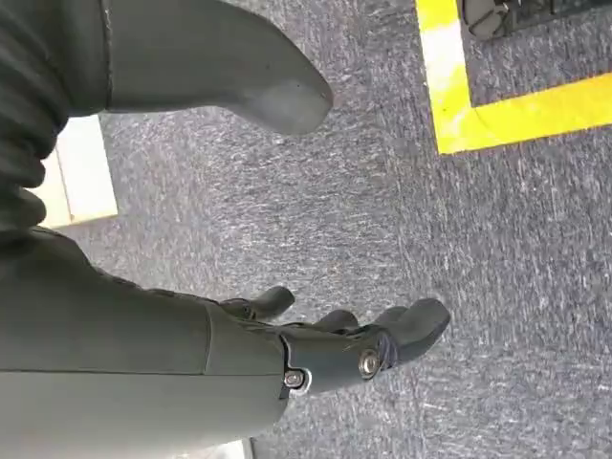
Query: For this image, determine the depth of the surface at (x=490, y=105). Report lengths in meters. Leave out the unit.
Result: 0.575
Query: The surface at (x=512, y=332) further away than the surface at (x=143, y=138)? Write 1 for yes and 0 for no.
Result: 0
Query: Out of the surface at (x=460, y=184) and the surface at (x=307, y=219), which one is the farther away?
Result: surface at (x=307, y=219)
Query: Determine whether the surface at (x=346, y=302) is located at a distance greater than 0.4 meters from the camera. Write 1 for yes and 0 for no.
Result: 1
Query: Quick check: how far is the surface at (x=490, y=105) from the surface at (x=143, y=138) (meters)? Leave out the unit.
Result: 0.887
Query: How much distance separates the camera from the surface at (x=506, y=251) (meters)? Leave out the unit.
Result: 0.595
